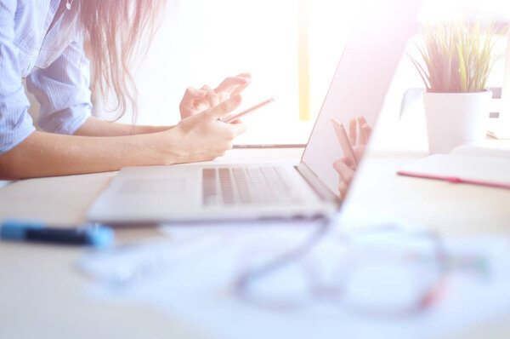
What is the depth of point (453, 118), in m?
0.812
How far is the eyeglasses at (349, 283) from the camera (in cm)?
31.5
